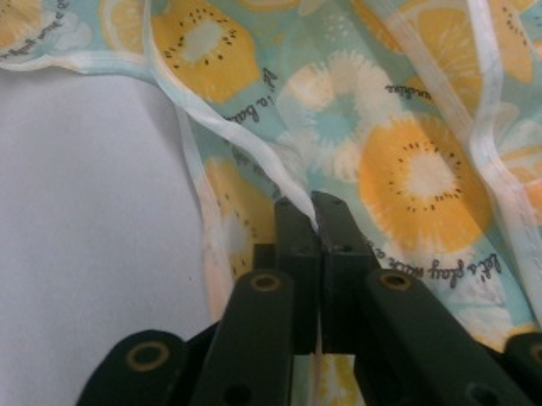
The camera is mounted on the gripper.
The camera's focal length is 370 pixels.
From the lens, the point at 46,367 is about 0.103 m away.
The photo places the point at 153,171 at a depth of 0.106 m.
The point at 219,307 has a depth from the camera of 0.090 m.
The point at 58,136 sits 0.113 m from the camera.
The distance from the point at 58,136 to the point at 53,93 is 0.019 m.
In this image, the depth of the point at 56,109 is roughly 0.118 m.
